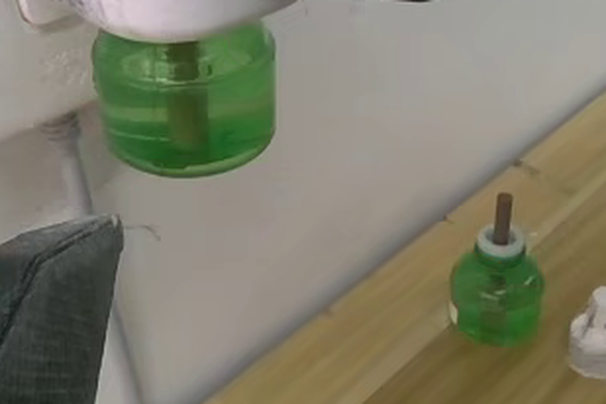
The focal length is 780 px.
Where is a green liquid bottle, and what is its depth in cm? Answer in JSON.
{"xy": [185, 106], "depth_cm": 17.1}
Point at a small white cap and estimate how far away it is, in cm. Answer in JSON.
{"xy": [599, 332], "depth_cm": 33.7}
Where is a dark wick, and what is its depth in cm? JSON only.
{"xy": [503, 199], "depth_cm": 34.1}
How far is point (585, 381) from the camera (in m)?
0.347
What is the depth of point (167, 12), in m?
0.143
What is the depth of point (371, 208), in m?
0.398
